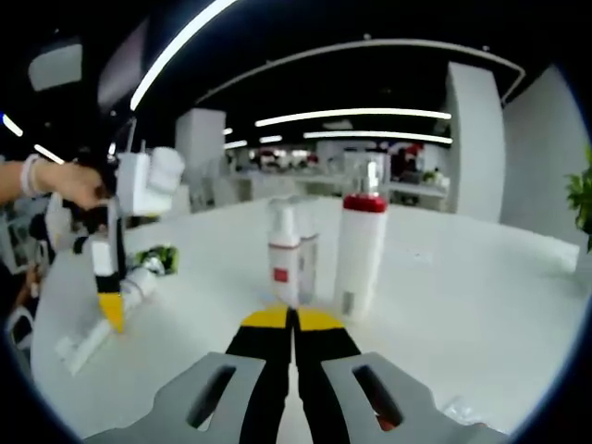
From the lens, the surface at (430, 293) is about 22 cm away.
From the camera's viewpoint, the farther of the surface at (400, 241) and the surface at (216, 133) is the surface at (216, 133).
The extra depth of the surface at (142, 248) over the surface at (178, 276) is 9 cm.
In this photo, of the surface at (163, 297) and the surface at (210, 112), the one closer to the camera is the surface at (163, 297).
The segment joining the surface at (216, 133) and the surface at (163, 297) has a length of 488 cm.
